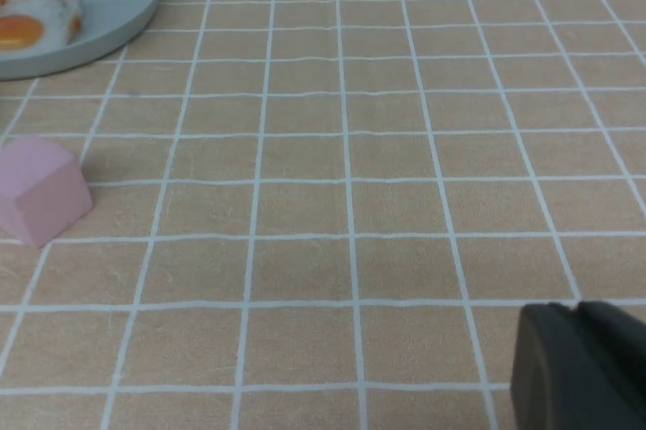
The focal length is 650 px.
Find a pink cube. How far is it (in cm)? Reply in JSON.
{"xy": [29, 188], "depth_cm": 28.7}
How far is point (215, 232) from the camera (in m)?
0.31
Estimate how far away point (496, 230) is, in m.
0.31
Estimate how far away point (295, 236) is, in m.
0.31
